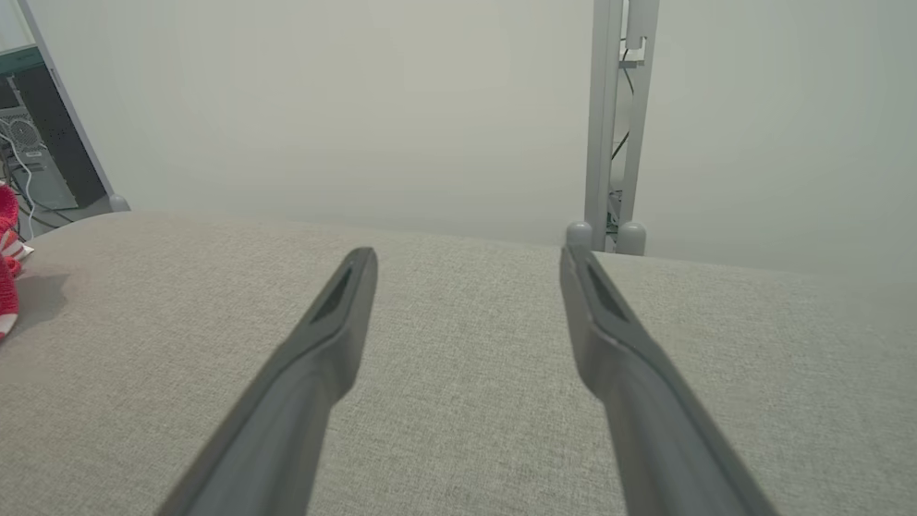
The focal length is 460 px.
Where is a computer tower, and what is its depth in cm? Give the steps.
Pixel: (17, 98)
Opposite edges: (4, 74), (68, 208)
Size in the image = sqrt((68 - 4)^2 + (208 - 74)^2) = 148 px
True size ≈ 40.5 cm
Depth = focal length * true size / size in the image = 460 * 40.5 / 148 = 125.9 cm
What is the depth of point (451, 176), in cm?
71.9
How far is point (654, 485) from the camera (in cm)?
6.0
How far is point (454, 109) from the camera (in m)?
0.67
